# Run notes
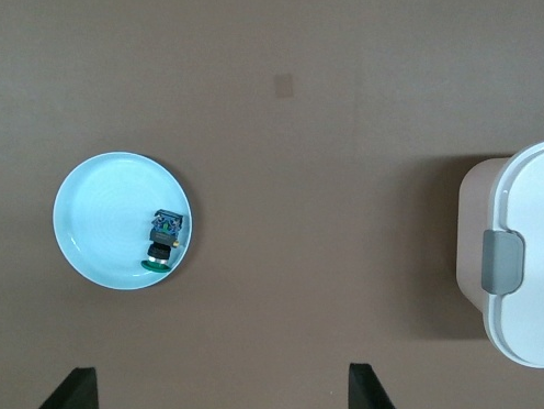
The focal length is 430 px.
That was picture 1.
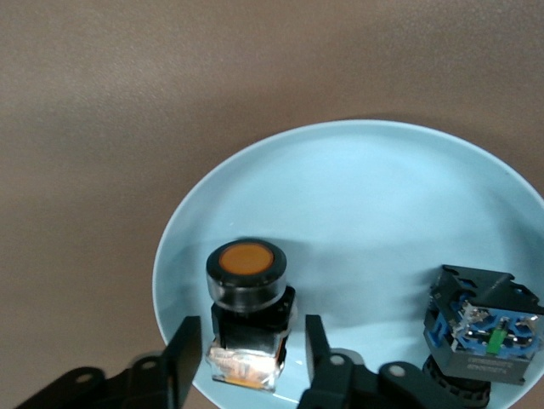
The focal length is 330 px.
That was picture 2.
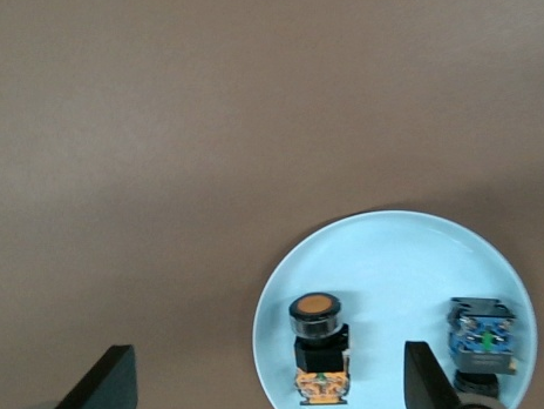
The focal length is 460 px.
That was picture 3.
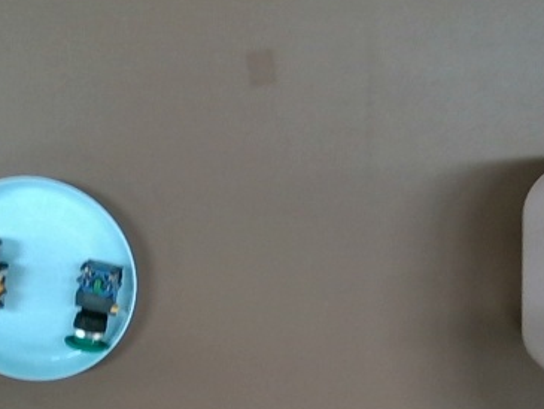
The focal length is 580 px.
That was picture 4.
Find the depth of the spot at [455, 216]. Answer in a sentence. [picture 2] The camera is 140 millimetres from the spot at [455, 216].
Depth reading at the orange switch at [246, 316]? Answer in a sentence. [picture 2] The depth is 144 millimetres.
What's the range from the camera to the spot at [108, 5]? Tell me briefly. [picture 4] 501 millimetres from the camera.
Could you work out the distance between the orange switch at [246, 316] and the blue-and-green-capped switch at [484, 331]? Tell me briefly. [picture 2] 98 millimetres or so.
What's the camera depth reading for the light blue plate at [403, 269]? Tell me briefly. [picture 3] Close to 300 millimetres.
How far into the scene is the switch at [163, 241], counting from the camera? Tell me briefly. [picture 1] Close to 541 millimetres.
